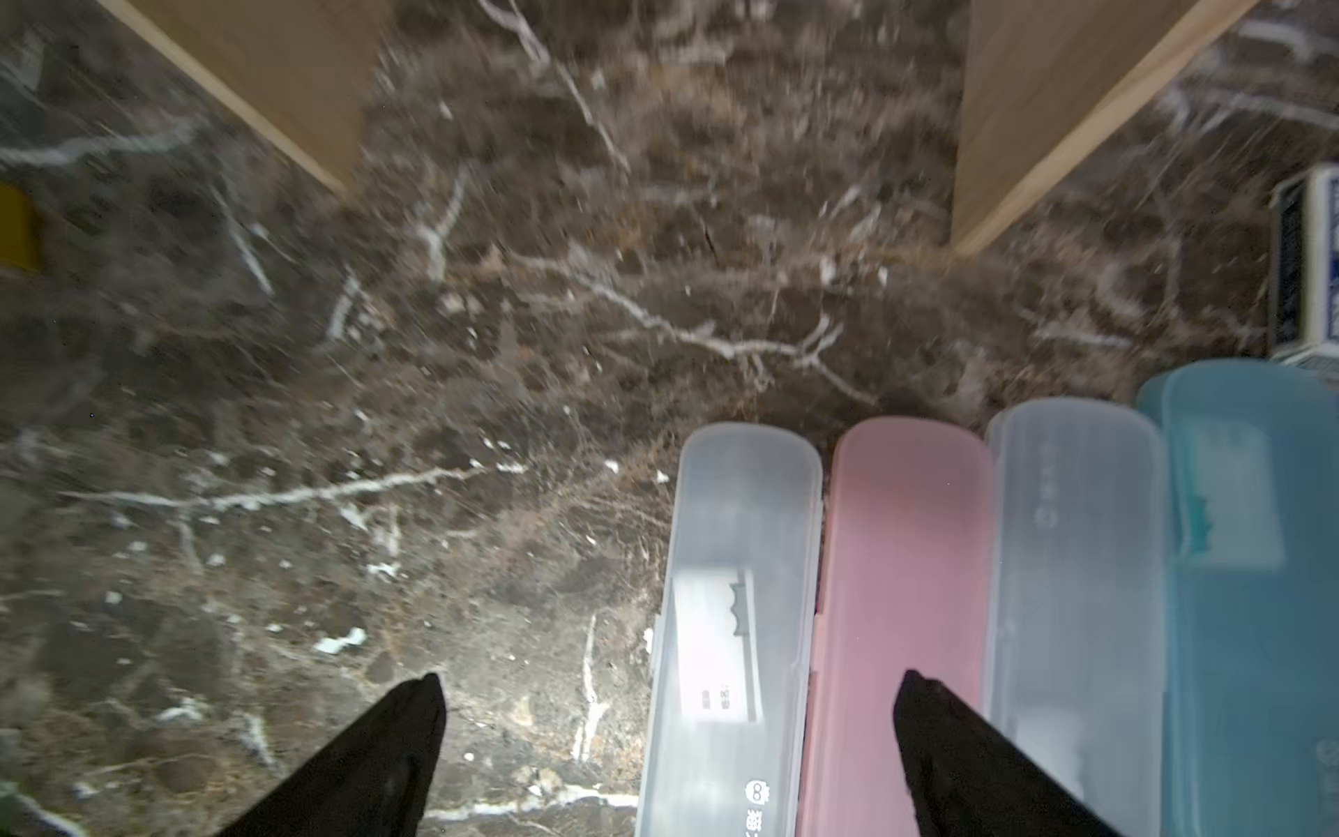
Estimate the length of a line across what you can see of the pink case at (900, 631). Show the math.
Actual size ≈ 8.0 cm
Edge pixels: (815, 624), (984, 639)
Size in pixels = √((984 - 815)² + (639 - 624)²) = 170 px
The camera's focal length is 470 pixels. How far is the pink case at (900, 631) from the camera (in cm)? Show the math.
Distance = focal length × actual size / size in pixels = 470 × 8.0 / 170 = 22.1 cm
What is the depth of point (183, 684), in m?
0.275
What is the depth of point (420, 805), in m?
0.088
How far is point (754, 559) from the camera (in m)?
0.240
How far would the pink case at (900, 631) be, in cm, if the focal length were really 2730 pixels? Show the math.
Distance = focal length × actual size / size in pixels = 2730 × 8.0 / 170 = 128.5 cm
